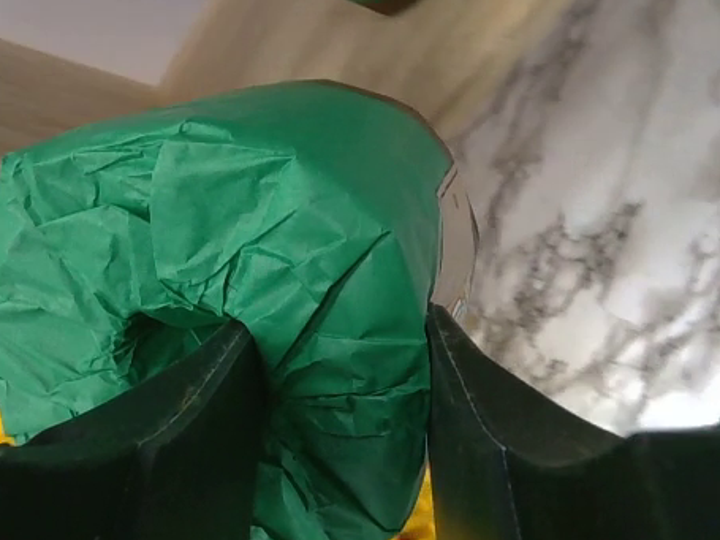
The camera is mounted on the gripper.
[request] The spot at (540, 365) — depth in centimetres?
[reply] roughly 44.7 centimetres
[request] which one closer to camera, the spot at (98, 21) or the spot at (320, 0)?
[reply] the spot at (320, 0)
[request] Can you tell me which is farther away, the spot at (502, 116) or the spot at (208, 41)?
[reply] the spot at (502, 116)
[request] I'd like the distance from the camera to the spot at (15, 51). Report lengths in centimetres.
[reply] roughly 34.4 centimetres
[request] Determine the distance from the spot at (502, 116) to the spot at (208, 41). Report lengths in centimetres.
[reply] roughly 23.0 centimetres
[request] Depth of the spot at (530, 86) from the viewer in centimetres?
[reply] roughly 46.3 centimetres
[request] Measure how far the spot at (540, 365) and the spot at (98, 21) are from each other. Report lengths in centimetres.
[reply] roughly 41.6 centimetres
